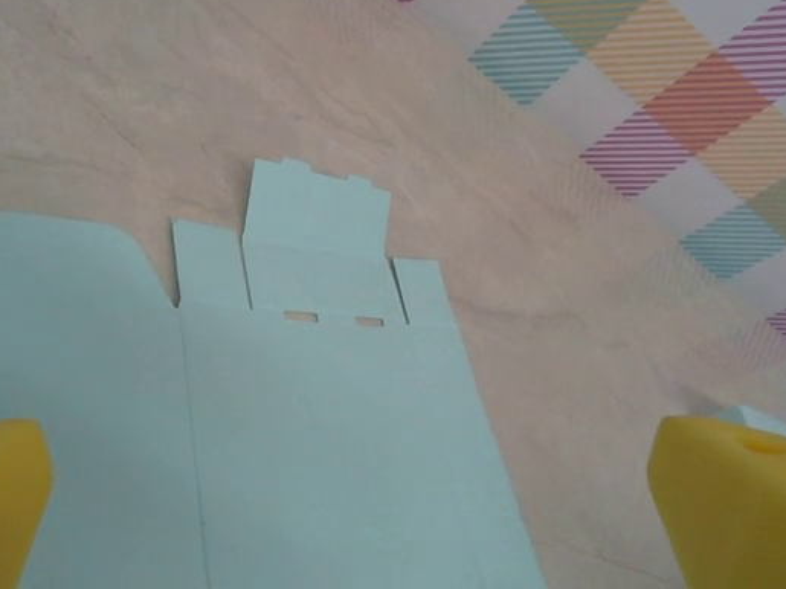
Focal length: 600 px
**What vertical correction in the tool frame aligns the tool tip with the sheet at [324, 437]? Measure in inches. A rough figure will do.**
down 5 inches

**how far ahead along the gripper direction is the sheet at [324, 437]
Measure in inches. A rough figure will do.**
5 inches

